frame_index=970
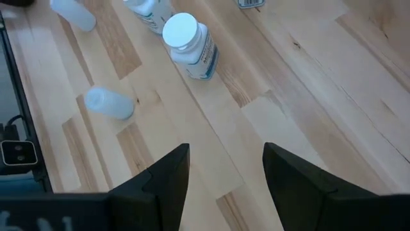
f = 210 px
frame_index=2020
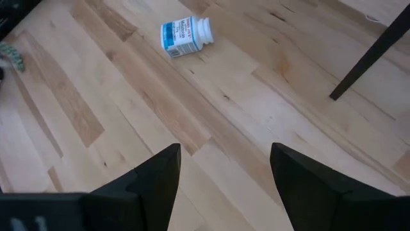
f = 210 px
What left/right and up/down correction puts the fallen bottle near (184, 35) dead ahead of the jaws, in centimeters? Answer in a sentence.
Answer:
I'd say 4.9 centimeters left and 6.2 centimeters up.
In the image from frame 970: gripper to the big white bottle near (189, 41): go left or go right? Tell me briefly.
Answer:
Going by the photo, left.
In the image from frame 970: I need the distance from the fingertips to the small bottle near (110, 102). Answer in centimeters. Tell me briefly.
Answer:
21.6 centimeters away.
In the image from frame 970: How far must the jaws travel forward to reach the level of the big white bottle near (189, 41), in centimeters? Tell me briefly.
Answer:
Around 12.9 centimeters to go.
